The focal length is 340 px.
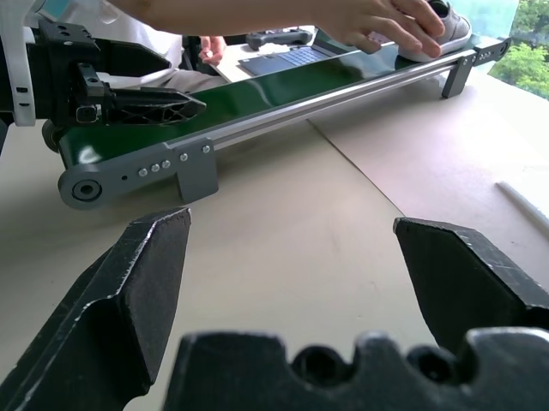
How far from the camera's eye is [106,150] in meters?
0.265

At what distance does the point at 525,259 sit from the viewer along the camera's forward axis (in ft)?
0.982

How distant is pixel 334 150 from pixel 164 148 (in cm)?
23.3

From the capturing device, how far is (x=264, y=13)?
15.16 inches

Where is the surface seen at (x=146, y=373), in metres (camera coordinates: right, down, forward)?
(-0.024, 0.033, 0.066)

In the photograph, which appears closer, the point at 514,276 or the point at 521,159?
the point at 514,276

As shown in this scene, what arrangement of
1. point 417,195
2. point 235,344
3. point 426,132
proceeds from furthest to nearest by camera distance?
point 426,132 → point 417,195 → point 235,344

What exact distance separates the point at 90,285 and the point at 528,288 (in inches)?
3.16

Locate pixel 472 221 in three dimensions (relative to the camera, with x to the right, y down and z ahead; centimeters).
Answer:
(20.2, 1.7, 33.7)

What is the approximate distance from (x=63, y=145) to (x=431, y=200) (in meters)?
0.352

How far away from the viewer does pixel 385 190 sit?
1.228 feet

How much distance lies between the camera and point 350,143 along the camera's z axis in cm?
44.2

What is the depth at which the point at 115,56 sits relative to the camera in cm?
31.8

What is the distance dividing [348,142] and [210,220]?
0.218 metres

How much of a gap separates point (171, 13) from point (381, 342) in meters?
0.418

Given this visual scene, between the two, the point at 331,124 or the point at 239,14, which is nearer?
the point at 239,14

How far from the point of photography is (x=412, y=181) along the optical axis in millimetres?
386

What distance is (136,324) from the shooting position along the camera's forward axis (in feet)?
0.206

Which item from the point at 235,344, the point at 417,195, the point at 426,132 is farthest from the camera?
the point at 426,132

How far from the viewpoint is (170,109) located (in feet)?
0.914

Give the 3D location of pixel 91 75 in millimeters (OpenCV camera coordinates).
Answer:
(-122, -88, 229)

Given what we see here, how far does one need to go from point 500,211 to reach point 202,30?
1.261 ft

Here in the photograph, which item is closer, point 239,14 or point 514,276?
point 514,276
